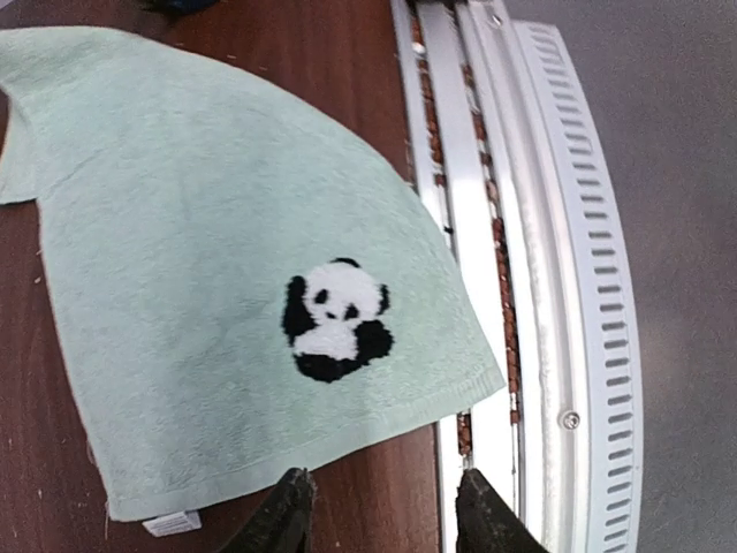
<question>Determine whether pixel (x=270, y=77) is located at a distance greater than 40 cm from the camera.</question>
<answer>no</answer>
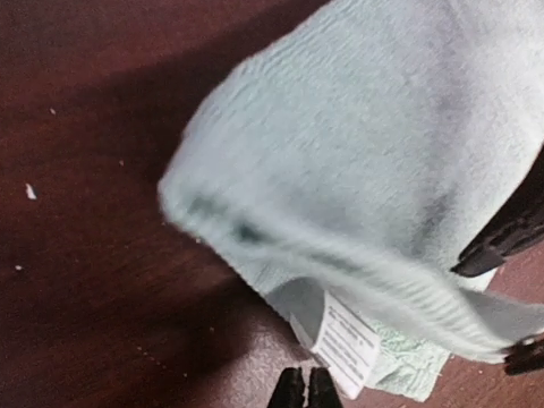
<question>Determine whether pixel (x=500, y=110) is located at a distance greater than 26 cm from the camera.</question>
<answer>no</answer>
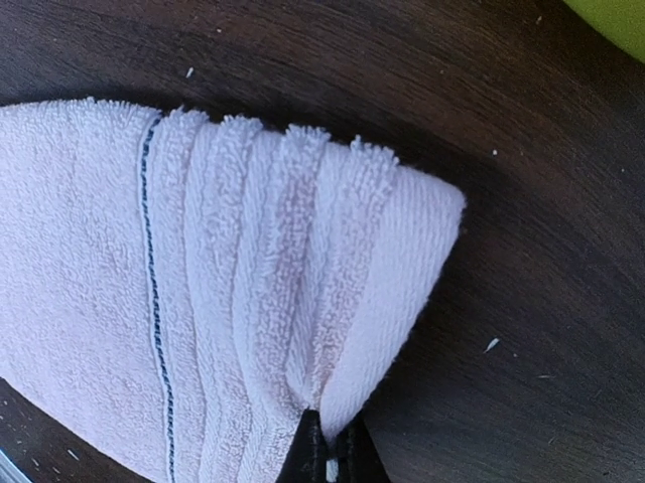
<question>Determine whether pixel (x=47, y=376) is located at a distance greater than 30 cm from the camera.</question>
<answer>no</answer>
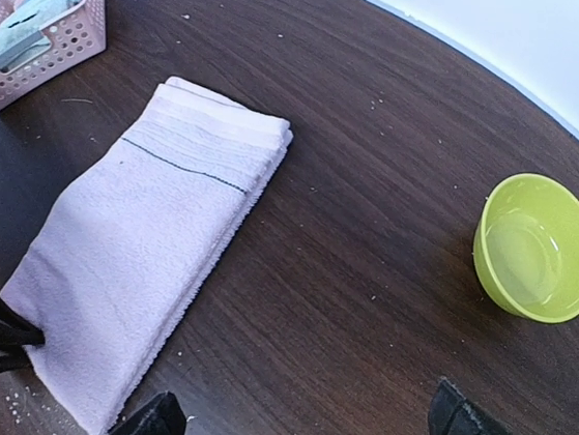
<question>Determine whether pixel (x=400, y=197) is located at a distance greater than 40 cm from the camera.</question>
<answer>no</answer>
